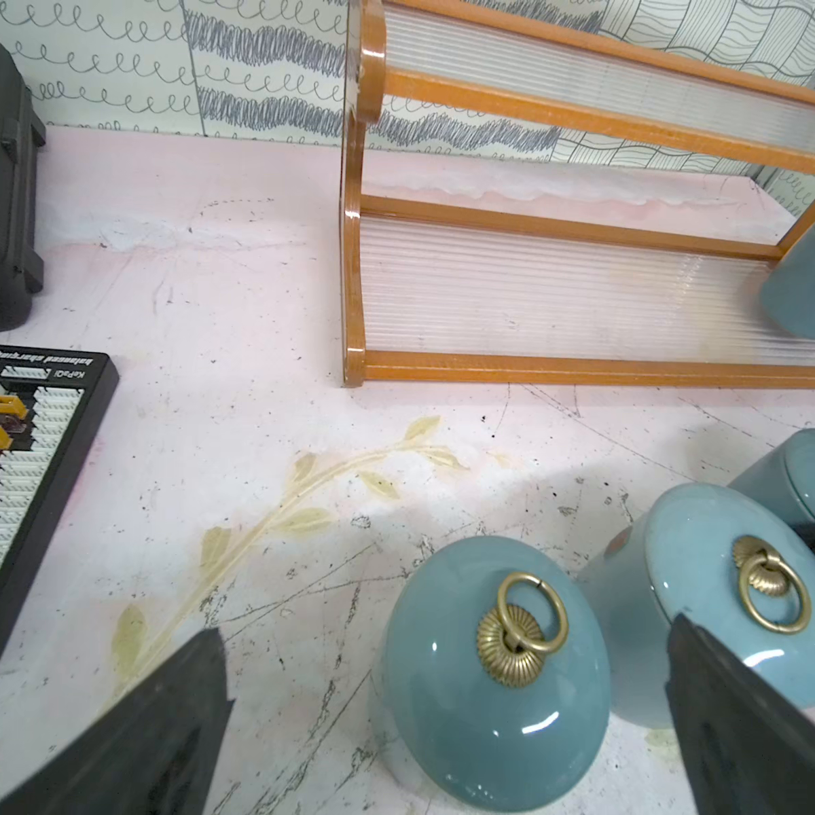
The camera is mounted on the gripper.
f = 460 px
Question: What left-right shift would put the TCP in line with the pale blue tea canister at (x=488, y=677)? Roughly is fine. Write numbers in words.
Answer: Right by eleven millimetres

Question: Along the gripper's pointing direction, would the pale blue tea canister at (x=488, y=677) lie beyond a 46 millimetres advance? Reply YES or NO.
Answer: NO

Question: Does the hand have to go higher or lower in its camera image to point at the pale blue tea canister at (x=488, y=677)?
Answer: Down

